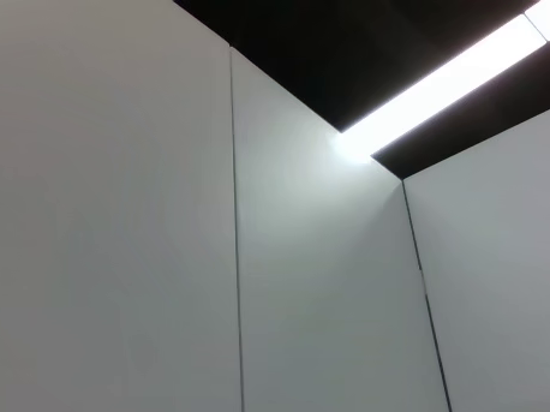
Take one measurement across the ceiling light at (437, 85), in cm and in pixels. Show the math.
Physical size ≈ 14.2 cm
Edge pixels: (430, 74), (449, 104)
Size in the image = sqrt((449 - 430)^2 + (104 - 74)^2) = 36 px
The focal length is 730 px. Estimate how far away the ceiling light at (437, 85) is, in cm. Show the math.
Depth = focal length * physical size / size in the image = 730 * 14.2 / 36 = 287.9 cm
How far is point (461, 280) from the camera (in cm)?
110.8
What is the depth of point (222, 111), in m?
0.883
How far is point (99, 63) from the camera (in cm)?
74.1
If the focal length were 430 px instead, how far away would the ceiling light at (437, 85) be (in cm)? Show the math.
Depth = focal length * physical size / size in the image = 430 * 14.2 / 36 = 169.6 cm
